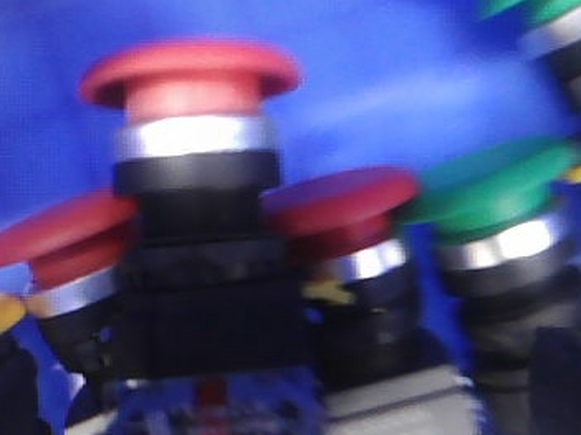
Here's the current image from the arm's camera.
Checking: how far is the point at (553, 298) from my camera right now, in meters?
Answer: Around 0.153 m.
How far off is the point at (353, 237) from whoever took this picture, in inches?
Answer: Around 5.7 in.
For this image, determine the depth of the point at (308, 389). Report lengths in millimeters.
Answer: Around 118 mm.
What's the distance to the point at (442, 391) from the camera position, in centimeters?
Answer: Around 15.2 cm.
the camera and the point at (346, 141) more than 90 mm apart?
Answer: Yes.
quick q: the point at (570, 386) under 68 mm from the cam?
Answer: No.
